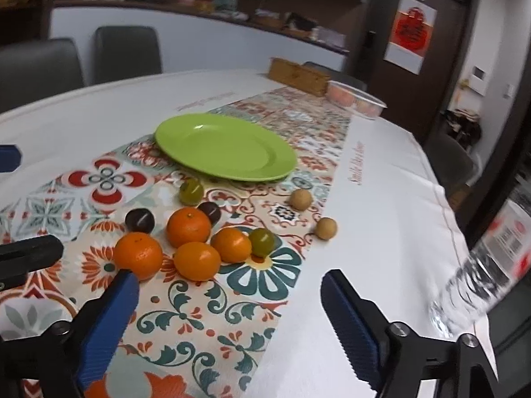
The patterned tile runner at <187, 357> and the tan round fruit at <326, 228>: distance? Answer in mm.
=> 201 mm.
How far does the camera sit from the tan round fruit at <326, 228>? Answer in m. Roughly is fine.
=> 0.29 m.
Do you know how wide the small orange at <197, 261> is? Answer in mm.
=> 37 mm.
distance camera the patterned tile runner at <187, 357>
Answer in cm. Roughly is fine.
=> 17 cm.
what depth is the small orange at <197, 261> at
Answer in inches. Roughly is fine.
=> 8 in.
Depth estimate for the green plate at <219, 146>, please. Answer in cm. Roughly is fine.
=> 43 cm.
